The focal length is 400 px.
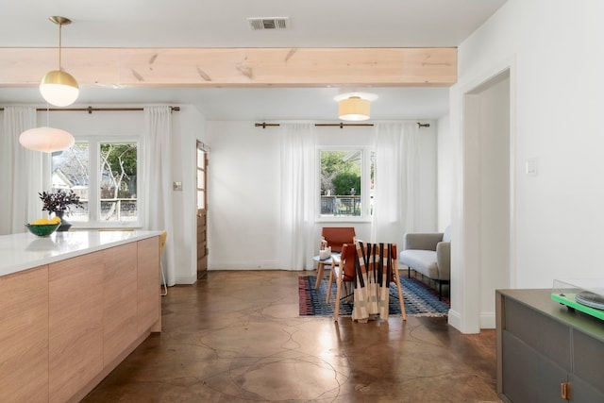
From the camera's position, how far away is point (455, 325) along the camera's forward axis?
12.2 ft

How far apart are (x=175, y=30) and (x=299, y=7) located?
111 cm

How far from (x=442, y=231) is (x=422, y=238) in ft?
2.68

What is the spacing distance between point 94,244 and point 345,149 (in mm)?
5170

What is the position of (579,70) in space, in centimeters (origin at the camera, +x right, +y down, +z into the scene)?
(143, -68, 206)

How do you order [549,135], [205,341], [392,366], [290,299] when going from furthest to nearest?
1. [290,299]
2. [205,341]
3. [392,366]
4. [549,135]

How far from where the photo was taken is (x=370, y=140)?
6.99 m

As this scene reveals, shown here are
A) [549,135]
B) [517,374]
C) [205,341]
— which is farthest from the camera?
[205,341]

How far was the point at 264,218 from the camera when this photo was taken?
690 cm

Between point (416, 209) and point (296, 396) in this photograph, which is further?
point (416, 209)

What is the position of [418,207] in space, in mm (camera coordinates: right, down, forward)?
(1982, 96, 6801)

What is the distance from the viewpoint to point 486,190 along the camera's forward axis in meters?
3.63

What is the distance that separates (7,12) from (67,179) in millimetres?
3378

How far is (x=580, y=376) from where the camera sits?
154 cm

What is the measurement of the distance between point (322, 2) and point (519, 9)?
1338 millimetres

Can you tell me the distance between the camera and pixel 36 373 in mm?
1759

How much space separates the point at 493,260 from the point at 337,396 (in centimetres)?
209

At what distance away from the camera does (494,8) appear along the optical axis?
2947mm

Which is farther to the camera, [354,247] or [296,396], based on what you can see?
[354,247]

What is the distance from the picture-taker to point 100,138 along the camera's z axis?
19.1ft

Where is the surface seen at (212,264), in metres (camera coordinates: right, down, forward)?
(-1.54, 1.09, 6.89)

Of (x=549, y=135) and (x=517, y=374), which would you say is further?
(x=549, y=135)

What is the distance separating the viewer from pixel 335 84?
369 cm
